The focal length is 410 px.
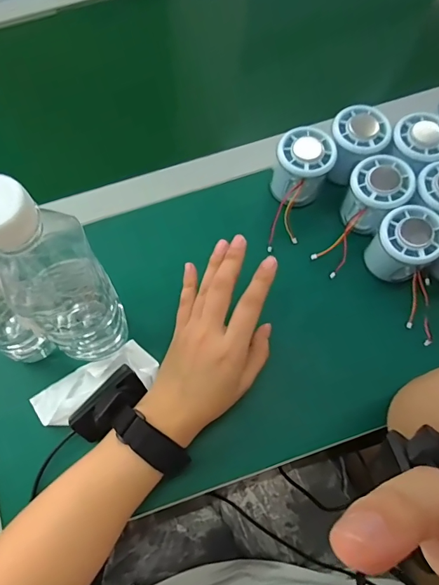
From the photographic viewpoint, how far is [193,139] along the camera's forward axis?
5.880ft

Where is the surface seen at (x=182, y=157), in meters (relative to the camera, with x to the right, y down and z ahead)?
(-0.175, -0.587, 1.843)

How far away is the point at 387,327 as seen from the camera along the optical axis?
1.350 feet

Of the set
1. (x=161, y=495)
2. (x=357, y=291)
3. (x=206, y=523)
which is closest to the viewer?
(x=161, y=495)

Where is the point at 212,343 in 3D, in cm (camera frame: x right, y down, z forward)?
(-0.7, 4.2, 32.0)

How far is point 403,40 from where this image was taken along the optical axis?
1329 mm

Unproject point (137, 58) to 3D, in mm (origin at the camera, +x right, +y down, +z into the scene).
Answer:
(-331, -912, 1655)

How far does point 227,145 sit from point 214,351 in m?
1.57

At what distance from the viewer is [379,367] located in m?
0.40

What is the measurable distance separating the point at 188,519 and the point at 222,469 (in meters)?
0.19

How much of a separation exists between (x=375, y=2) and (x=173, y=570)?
57.36 inches

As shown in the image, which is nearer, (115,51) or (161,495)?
(161,495)

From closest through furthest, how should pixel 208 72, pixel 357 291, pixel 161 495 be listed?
pixel 161 495, pixel 357 291, pixel 208 72

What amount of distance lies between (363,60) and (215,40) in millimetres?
496

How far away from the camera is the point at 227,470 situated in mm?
340

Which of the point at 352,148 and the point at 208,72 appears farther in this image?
the point at 208,72

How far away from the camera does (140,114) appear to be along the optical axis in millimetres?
1798

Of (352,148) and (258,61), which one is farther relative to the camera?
(258,61)

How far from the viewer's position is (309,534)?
433 mm

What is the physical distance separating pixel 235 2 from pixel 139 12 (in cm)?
39.4

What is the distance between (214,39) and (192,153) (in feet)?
1.47

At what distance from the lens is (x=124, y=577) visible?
449mm

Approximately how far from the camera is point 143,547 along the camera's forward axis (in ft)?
1.51
